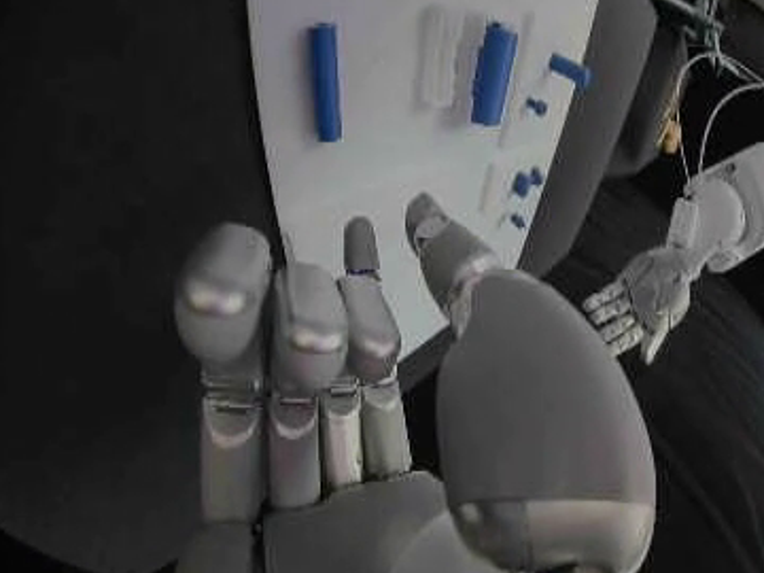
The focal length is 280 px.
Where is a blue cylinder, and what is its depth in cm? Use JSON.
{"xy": [321, 37], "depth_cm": 10.9}
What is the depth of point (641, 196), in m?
2.086
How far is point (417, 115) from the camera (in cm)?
18.9
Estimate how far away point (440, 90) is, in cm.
17.8
